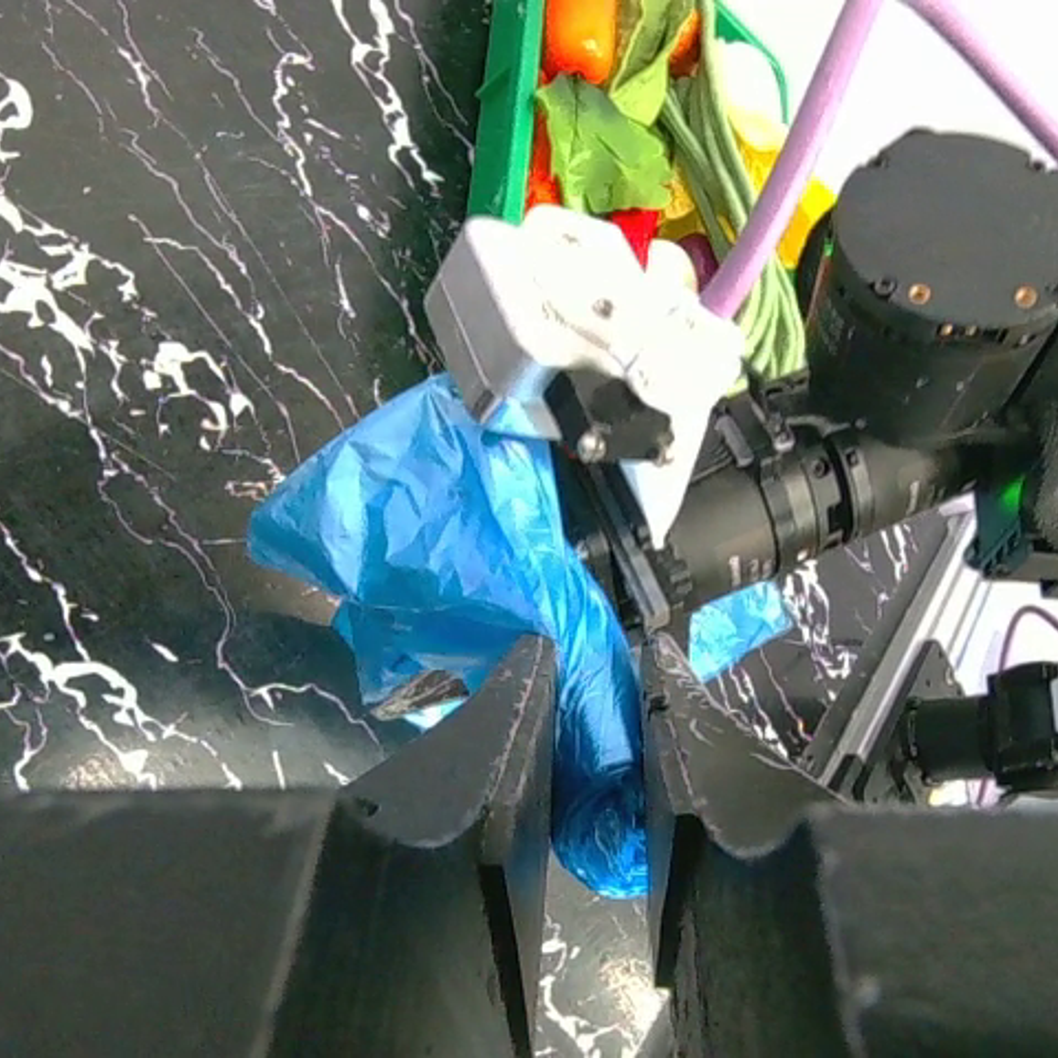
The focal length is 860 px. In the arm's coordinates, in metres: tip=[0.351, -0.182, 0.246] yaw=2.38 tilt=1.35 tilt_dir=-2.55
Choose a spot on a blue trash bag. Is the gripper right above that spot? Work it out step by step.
Blue trash bag: pixel (419, 516)
Where the gripper would land: (596, 648)
Gap right in the image ≈ -0.021 m
Gap up in the image ≈ 0.027 m
Image right, in the arm's axes = (cos(yaw), sin(yaw)) = (cos(2.38), sin(2.38)) = (-0.724, 0.690)
Image up, in the arm's axes = (-sin(yaw), cos(yaw)) = (-0.690, -0.724)
Move = gap right · image right + gap up · image up = -0.021 · (-0.724, 0.690) + 0.027 · (-0.690, -0.724) = (-0.003, -0.034) m
Goal = tip + move = (0.351, -0.182) + (-0.003, -0.034) = (0.348, -0.216) m
Distance to move = √((-0.003)² + (-0.034)²) = 0.034 m
Lined up (within 0.02 m)? 0.034 ≥ 0.02, so no
